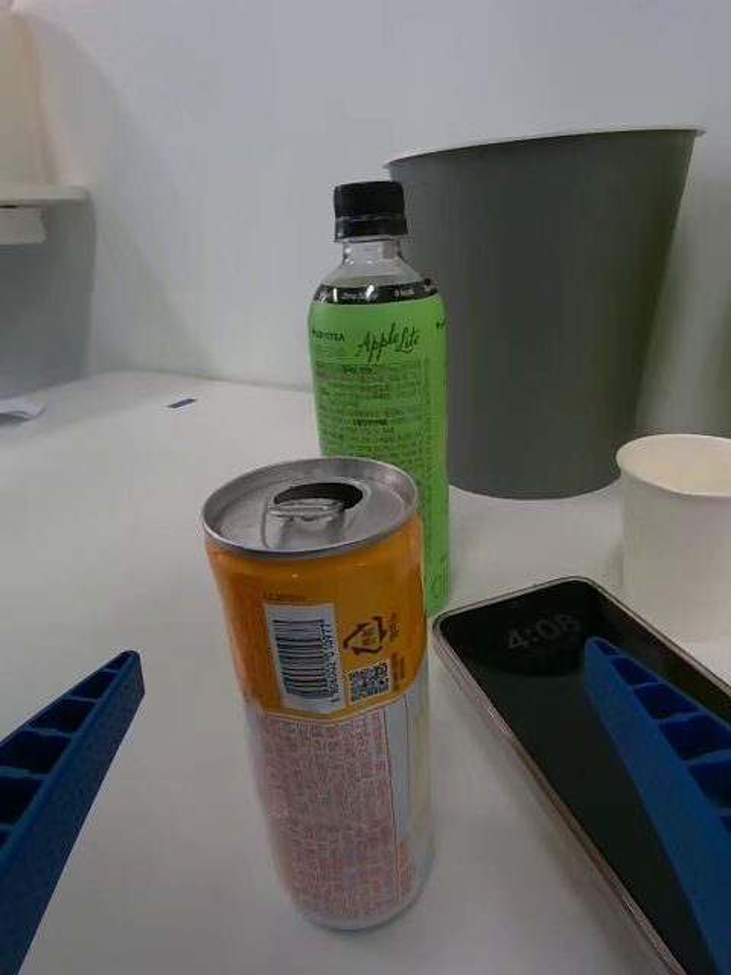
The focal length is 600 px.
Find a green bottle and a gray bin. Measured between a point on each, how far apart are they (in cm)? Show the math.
Green bottle: pixel (379, 381), depth ≈ 25.4 cm
Gray bin: pixel (555, 303), depth ≈ 36.4 cm
Gap across the image ≈ 12.9 cm
Depth gap = 36.4 - 25.4 = 11.0 cm
Straight-line distance = sqrt(gap across the image^2 + depth gap^2) = sqrt(12.9^2 + 11.0^2) = 17.0 cm
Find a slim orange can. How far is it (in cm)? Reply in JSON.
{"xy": [334, 686], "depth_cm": 13.5}
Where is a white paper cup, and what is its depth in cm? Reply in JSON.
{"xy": [681, 526], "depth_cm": 25.3}
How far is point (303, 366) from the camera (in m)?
0.74
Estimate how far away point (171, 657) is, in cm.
30.1
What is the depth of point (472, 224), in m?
0.35
